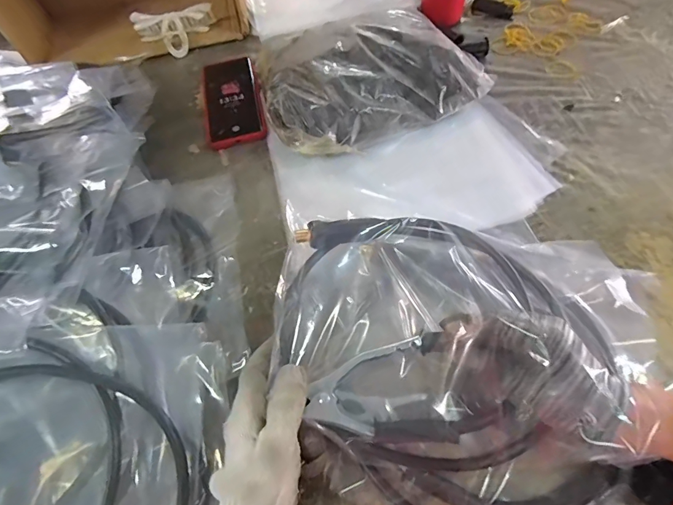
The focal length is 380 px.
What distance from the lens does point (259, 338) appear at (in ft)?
1.220

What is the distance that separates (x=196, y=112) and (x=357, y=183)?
0.869ft

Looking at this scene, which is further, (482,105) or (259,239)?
(482,105)

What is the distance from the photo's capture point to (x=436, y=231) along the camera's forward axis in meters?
0.385

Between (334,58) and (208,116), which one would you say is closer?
(334,58)

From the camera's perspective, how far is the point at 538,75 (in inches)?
21.02

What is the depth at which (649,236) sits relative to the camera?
1.305 ft

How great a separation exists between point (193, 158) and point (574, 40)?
0.572 metres

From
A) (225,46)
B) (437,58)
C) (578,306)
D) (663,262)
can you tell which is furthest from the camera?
(225,46)

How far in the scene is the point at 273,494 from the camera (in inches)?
9.50

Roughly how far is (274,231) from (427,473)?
11.03 inches

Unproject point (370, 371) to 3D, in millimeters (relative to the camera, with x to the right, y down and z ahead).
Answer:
(29, 102, 328)

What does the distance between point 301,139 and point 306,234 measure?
0.132m

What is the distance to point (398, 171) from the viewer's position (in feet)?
1.535

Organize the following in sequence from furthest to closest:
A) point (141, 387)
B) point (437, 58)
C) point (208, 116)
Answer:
1. point (208, 116)
2. point (437, 58)
3. point (141, 387)

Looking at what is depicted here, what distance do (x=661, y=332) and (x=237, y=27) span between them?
0.690 metres

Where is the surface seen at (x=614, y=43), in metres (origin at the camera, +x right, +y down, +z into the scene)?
(0.400, -0.300, 0.553)

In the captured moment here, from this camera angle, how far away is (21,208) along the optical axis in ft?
1.146

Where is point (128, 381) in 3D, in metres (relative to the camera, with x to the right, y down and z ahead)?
(-0.172, 0.106, 0.318)

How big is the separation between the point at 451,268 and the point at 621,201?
0.730 ft

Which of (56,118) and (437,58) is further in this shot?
(437,58)

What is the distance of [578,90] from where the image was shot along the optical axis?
512 mm

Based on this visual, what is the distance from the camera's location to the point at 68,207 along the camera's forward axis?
0.354 meters
